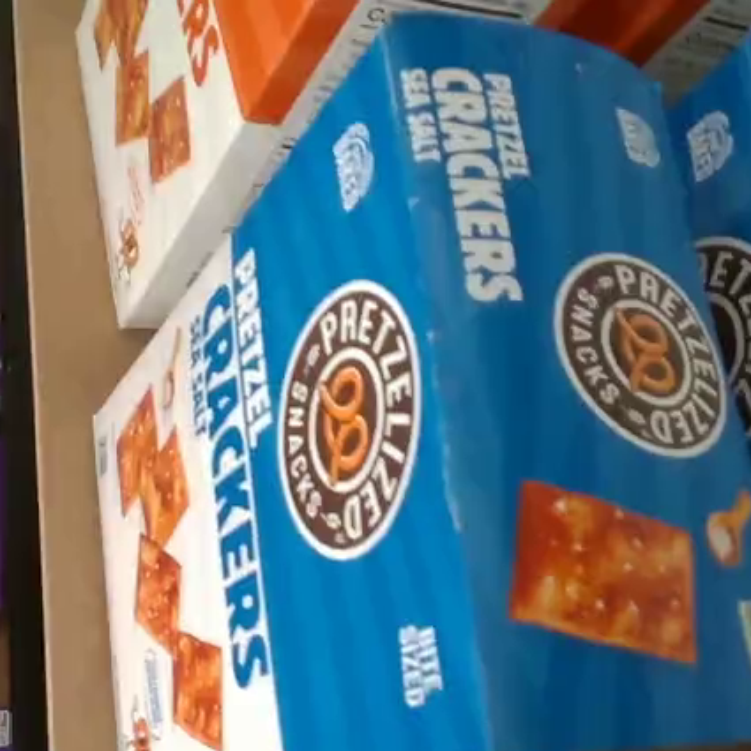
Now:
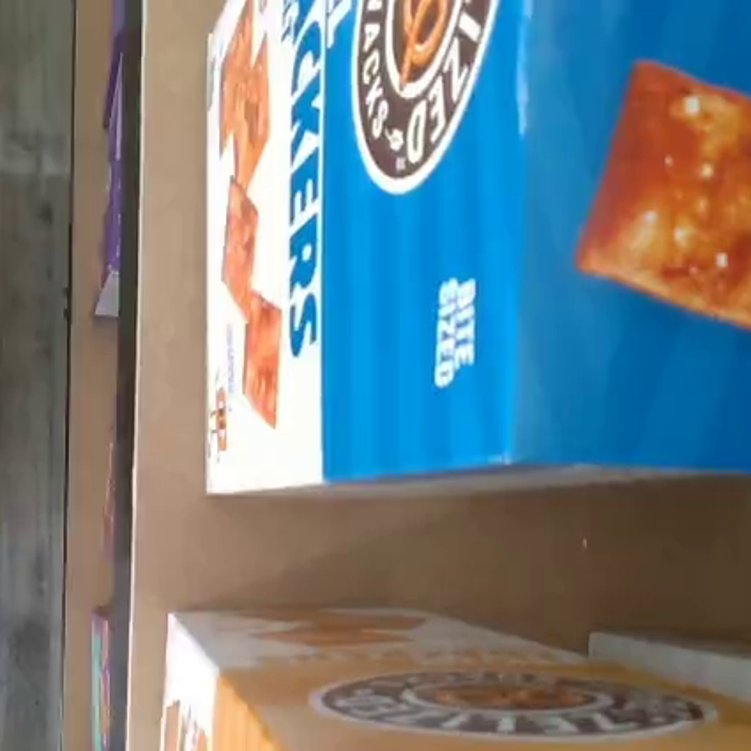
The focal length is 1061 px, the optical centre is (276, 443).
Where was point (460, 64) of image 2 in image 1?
[388, 475]
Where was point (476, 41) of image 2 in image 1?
[401, 462]
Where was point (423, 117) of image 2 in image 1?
[358, 507]
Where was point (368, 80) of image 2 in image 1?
[297, 475]
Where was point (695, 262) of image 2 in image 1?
[584, 607]
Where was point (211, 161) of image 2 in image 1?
[107, 516]
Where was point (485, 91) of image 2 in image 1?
[416, 497]
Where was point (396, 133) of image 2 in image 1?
[332, 516]
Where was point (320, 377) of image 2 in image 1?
[276, 704]
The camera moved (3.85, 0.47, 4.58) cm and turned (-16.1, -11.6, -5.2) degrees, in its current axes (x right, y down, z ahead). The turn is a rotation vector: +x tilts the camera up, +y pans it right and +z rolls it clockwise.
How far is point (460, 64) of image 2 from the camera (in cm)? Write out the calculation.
Same point in image 1: (388, 475)
Lens distortion: small
Corrected for the turn = (388, 475) rotated by (16.1, 11.6, 5.2) degrees = (632, 187)
Shift in x = 632 - 460 = 172 px
Pixels from centre = 632 - 276 = 356 px
Depth = (focal length · move right - pixels from centre · move ahead) / shift = (1061 · 3.85 - 356 · 4.58) / 172 = (4084.85 - 1630.48) / 172 = 2454.37 / 172 = 14.3 cm
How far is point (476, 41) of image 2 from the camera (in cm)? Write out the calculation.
Same point in image 1: (401, 462)
Lens distortion: small
Corrected for the turn = (401, 462) rotated by (16.1, 11.6, 5.2) degrees = (649, 173)
Shift in x = 649 - 476 = 173 px
Pixels from centre = 649 - 276 = 373 px
Depth = (focal length · move right - pixels from centre · move ahead) / shift = (1061 · 3.85 - 373 · 4.58) / 173 = (4084.85 - 1708.34) / 173 = 2376.51 / 173 = 13.7 cm
